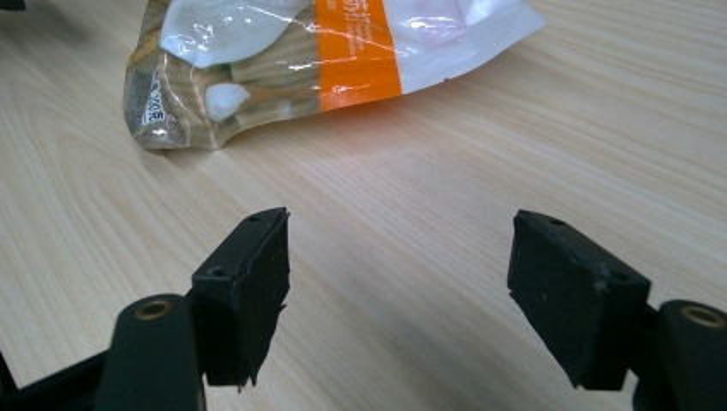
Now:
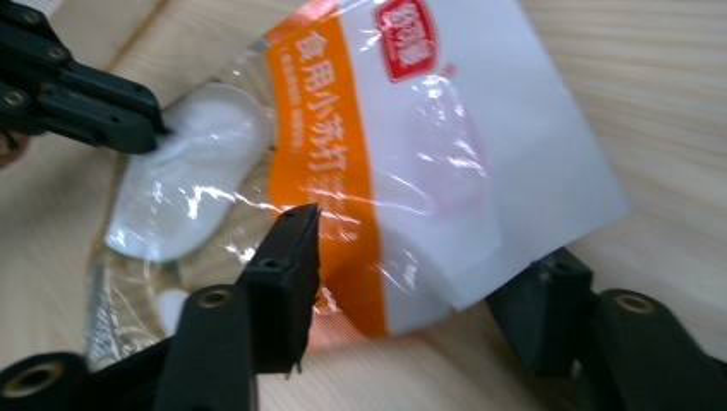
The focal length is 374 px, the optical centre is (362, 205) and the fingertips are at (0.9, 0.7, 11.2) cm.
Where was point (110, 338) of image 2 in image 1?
[162, 110]
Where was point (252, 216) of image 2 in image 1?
[303, 38]
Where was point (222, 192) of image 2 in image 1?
[280, 16]
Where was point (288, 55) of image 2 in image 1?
out of view
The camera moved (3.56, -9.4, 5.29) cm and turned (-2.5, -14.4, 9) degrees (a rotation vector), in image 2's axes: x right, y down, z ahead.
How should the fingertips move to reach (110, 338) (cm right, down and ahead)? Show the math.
Match in image 1: (162, 110)
Lens distortion: small
Without the rotation = (162, 110) rotated by (2.5, 14.4, -9) degrees = (257, 125)
Disparity in y = 125 − 338 = -213 px
Pixels from centre = 125 − 205 = -80 px
Depth = (focal length × move down − pixels from centre × move ahead) / disparity = (374 × (-9.4) − (-80) × 5.29) / (-213) = (-3515.6 − (-423.2)) / (-213) = -3092.4 / (-213) = 14.5 cm
Right of the camera ≈ -9.9 cm
Down from the camera ≈ 5.3 cm
Offset = (right, down, depth) − fingertips = (-9.9, 5.3, 14.5) − (0.9, 0.7, 11.2) = (-10.8, 4.6, 3.3) cm
Between the fingers? no
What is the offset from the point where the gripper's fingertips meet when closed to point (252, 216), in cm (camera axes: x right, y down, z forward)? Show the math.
Match in image 1: (303, 38)
Lens distortion: small
Without the rotation = (303, 38) rotated by (2.5, 14.4, -9) degrees = (370, 25)
Disparity in y = 25 − 216 = -191 px
Pixels from centre = 25 − 205 = -180 px
Depth = (focal length × move down − pixels from centre × move ahead) / disparity = (374 × (-9.4) − (-180) × 5.29) / (-191) = (-3515.6 − (-952.2)) / (-191) = -2563.4 / (-191) = 13.4 cm
Right of the camera = (x − centre x) × depth / focal length = (252 − 362) × 13.4 / 374 = -3.9 cm
Down from the camera = (y − centre y) × depth / focal length = (216 − 205) × 13.4 / 374 = 0.4 cm
Offset = (right, down, depth) − fingertips = (-3.9, 0.4, 13.4) − (0.9, 0.7, 11.2) = (-4.8, -0.3, 2.2) cm
Between the fingers? no
